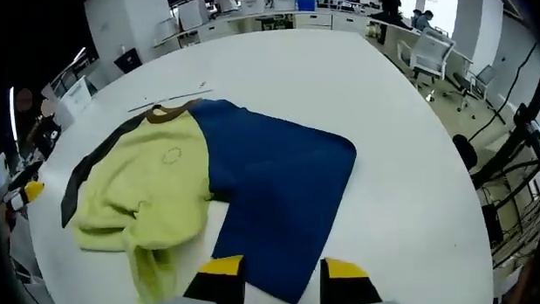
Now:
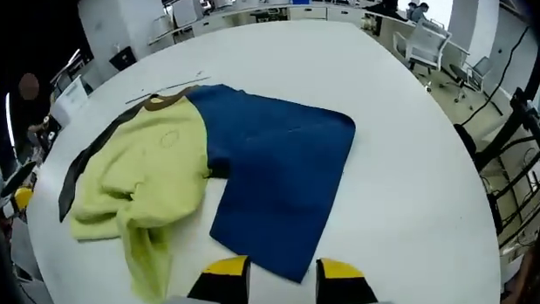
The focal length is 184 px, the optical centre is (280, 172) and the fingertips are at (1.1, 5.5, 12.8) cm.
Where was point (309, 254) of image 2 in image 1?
[307, 276]
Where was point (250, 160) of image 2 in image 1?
[251, 186]
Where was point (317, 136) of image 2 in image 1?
[317, 162]
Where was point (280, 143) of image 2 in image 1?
[281, 169]
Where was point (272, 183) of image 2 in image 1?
[272, 210]
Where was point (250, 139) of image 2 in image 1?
[252, 163]
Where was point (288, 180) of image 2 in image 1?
[287, 207]
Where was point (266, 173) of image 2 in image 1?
[266, 200]
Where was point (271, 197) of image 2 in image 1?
[271, 224]
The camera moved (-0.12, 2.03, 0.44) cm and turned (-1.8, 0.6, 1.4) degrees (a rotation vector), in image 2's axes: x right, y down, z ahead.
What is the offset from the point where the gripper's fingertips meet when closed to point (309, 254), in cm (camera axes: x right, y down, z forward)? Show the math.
Same point in image 1: (307, 276)
Lens distortion: too large to triangulate
Depth ~ 13.0 cm
Right of the camera ~ 2.3 cm
Down from the camera ~ 6.2 cm
From the fingertips = (right, down, depth) - fingertips = (2.3, 6.2, 13.0) - (1.1, 5.5, 12.8) = (1.2, 0.7, 0.2) cm
Would closing now pinch that exact spot? yes
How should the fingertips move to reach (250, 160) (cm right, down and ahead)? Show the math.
Same point in image 1: (251, 186)
Lens distortion: small
Corrected for the turn = (251, 186) rotated by (1.8, -0.6, -1.4) degrees = (249, 181)
Parallax in y = 181 - 160 = 21 px
Pixels from centre = 181 - 172 = 9 px
Depth = (focal length * move down - pixels from centre * move ahead) / parallax = (184 * 2.03 - 9 * 0.44) / 21 = (373.52 - 3.96) / 21 = 369.56 / 21 = 17.6 cm
Right of the camera = (x - centre x) * depth / focal length = (250 - 280) * 17.6 / 184 = -2.9 cm
Down from the camera = (y - centre y) * depth / focal length = (160 - 172) * 17.6 / 184 = -1.1 cm
From the fingertips = (right, down, depth) - fingertips = (-2.9, -1.1, 17.6) - (1.1, 5.5, 12.8) = (-4.0, -6.6, 4.8) cm
Would closing now pinch that exact spot? no
